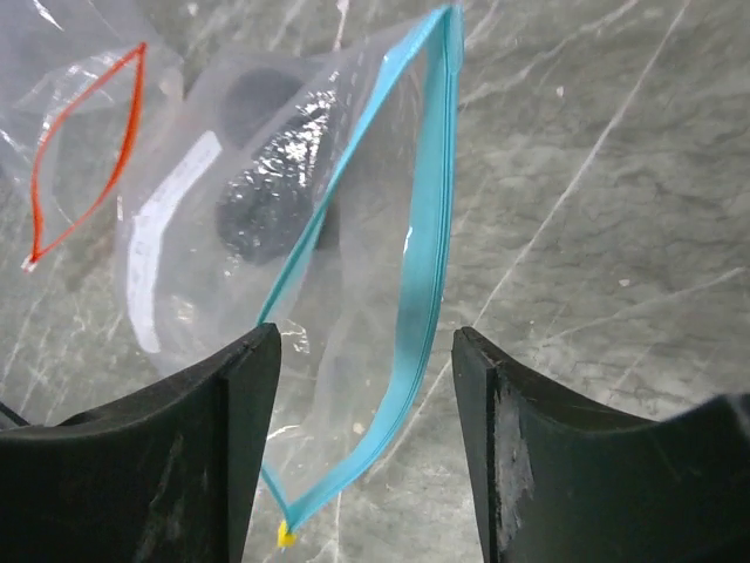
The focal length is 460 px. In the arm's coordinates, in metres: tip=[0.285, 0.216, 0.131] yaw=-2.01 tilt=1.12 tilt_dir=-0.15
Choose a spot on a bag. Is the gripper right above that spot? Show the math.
Bag: at (290, 204)
Where the gripper would land: (434, 334)
Error right in the picture: about -0.134 m
Error up in the picture: about 0.093 m
Picture right, in the arm's axes = (cos(yaw), sin(yaw)) = (cos(-2.01), sin(-2.01)) = (-0.425, -0.905)
Picture up, in the arm's axes = (-sin(yaw), cos(yaw)) = (0.905, -0.425)
Move = error right * picture right + error up * picture up = -0.134 * (-0.425, -0.905) + 0.093 * (0.905, -0.425) = (0.141, 0.082) m
Target = tip + move = (0.285, 0.216) + (0.141, 0.082) = (0.426, 0.298) m
Length of the move = sqrt(0.141^2 + 0.082^2) = 0.163 m
Lined up (within 0.02 m)? 0.163 >= 0.02, so no
